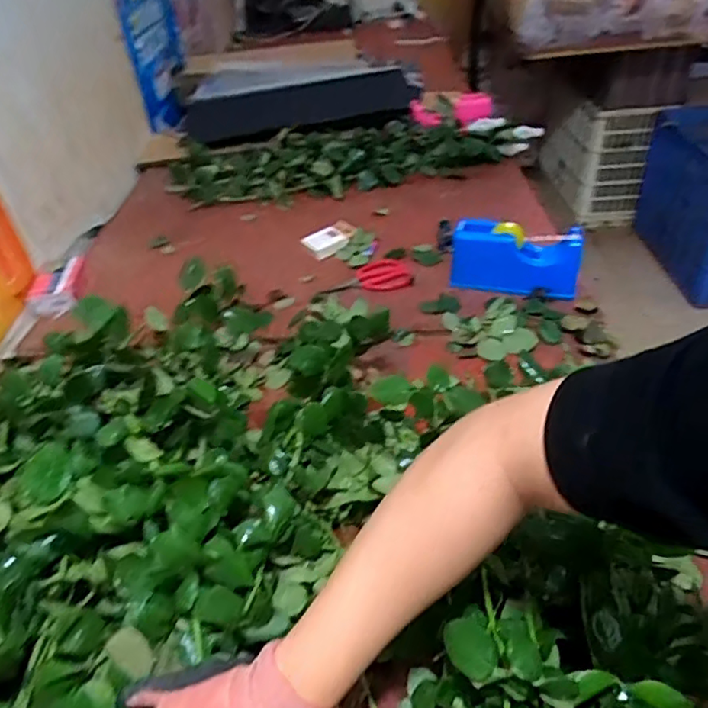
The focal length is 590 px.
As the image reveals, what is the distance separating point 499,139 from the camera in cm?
159.4

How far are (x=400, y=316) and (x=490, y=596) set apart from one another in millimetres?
536

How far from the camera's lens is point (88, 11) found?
141.8cm

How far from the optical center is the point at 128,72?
1723mm

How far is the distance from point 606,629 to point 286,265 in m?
0.848

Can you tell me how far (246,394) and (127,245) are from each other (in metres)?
0.628

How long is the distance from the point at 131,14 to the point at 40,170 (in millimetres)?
899

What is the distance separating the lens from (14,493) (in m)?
0.567

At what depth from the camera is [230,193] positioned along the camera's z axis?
141.5 centimetres

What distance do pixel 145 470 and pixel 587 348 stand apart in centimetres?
63.0

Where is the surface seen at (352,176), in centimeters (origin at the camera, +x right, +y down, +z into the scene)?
(-0.3, -44.7, 149.5)

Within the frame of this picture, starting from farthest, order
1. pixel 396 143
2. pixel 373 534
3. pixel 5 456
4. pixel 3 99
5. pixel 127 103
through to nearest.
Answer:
pixel 127 103
pixel 396 143
pixel 3 99
pixel 5 456
pixel 373 534

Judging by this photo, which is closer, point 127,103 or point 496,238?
point 496,238

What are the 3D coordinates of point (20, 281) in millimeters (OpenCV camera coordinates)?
(-585, -128, 1042)

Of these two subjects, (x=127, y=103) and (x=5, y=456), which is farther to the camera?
(x=127, y=103)

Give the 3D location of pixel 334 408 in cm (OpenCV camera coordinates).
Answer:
(-2.3, 6.4, 70.0)

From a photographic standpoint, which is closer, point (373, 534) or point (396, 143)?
point (373, 534)

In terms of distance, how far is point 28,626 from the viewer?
0.492m

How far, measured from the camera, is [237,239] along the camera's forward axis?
4.054 feet

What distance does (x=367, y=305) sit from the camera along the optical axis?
0.870 meters

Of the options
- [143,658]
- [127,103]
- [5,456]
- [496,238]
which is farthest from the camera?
[127,103]

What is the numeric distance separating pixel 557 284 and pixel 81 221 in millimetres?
1011

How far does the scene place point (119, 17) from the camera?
166.1 cm
